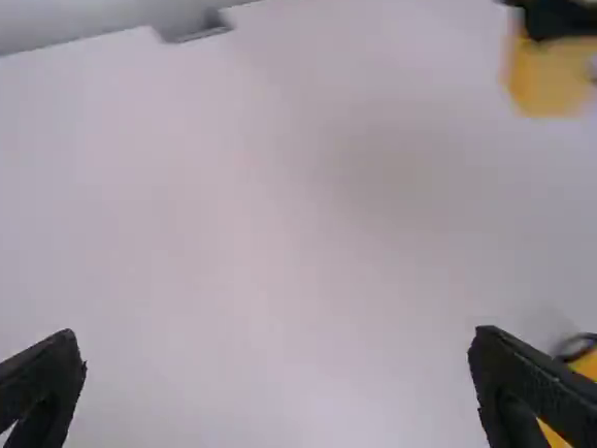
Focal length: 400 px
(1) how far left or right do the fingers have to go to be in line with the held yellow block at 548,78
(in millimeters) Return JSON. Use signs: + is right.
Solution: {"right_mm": 99}
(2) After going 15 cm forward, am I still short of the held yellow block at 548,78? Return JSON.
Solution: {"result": false}
